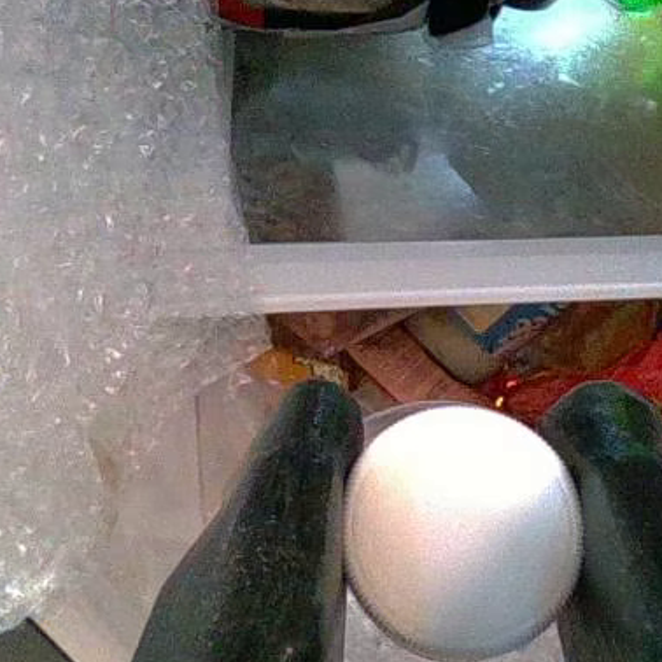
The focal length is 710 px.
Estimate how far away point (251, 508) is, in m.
0.07
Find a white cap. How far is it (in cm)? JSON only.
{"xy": [463, 514], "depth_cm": 7.9}
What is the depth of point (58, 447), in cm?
17.9
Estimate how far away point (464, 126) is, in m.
0.37
